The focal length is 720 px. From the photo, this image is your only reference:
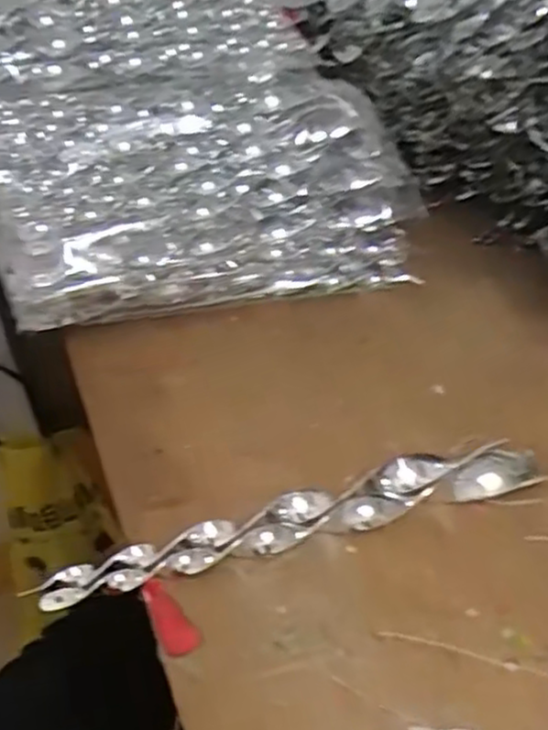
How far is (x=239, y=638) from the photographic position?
36.0 cm

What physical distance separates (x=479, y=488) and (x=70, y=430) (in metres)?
0.62

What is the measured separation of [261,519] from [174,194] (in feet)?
0.75

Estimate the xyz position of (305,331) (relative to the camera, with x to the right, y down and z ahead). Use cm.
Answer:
(2.3, -2.5, 52.5)

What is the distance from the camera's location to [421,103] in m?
0.66

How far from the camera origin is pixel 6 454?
92.6 centimetres

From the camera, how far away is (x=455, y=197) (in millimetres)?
652

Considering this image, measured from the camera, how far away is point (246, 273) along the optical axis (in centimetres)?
53.1

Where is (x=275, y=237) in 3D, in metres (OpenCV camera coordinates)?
(0.001, -0.090, 0.510)

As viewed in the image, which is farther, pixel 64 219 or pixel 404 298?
pixel 404 298

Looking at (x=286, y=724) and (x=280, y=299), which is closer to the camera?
(x=286, y=724)

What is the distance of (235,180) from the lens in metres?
0.51

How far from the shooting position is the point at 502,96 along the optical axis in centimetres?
57.0

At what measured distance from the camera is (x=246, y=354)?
51.4 cm

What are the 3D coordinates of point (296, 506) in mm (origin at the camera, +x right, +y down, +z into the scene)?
(13, 80, 406)

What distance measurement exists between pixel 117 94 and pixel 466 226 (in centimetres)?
31.1

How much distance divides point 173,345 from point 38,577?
64.3 cm

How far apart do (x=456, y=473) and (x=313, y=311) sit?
177 mm

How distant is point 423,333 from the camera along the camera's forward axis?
52.6cm

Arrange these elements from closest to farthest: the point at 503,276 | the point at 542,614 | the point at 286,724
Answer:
the point at 286,724 < the point at 542,614 < the point at 503,276

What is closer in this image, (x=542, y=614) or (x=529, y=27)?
(x=542, y=614)

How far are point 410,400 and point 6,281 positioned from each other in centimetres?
29.2

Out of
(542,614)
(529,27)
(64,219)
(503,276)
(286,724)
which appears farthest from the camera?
(503,276)
